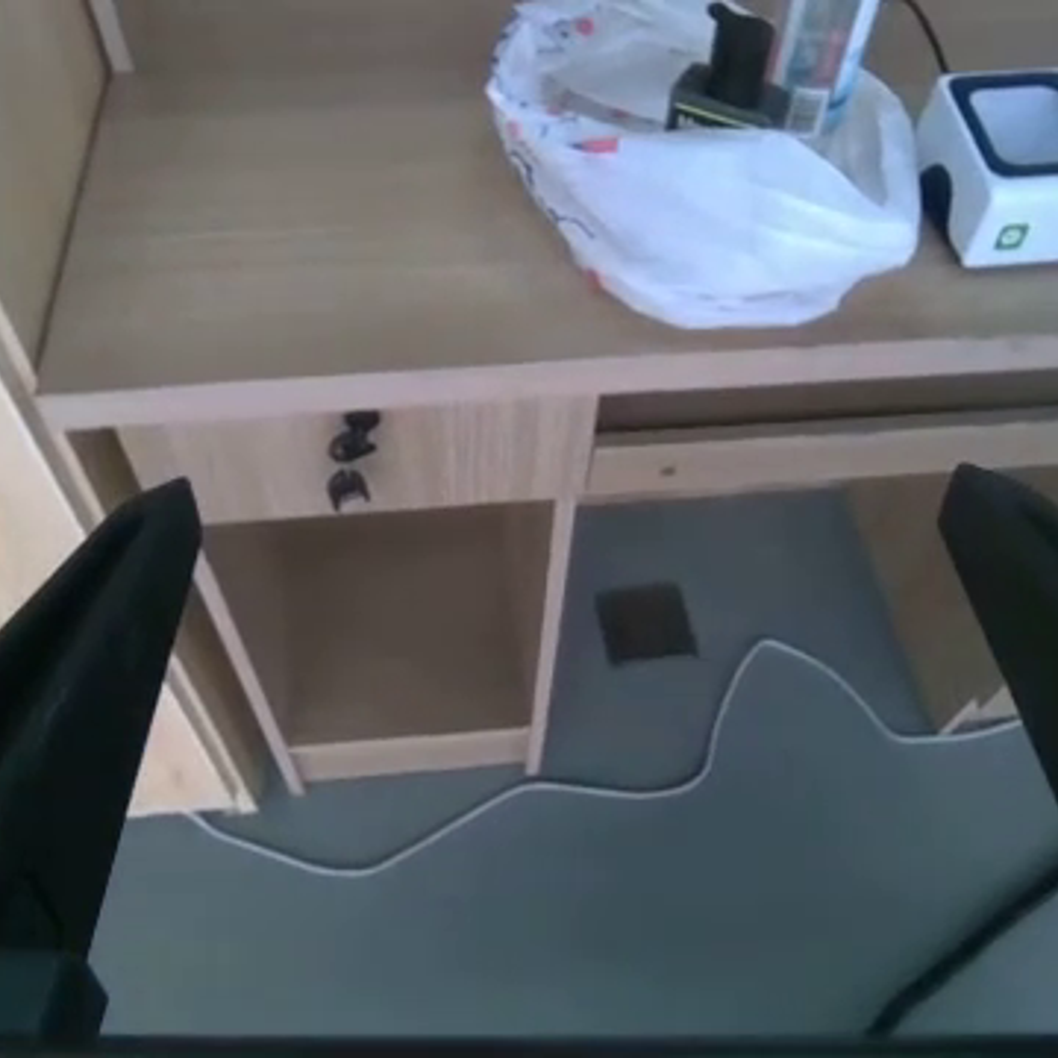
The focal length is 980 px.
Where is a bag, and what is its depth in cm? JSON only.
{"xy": [715, 204], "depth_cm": 52.3}
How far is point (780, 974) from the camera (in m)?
1.029
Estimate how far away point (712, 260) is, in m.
0.537
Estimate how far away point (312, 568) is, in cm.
112.4
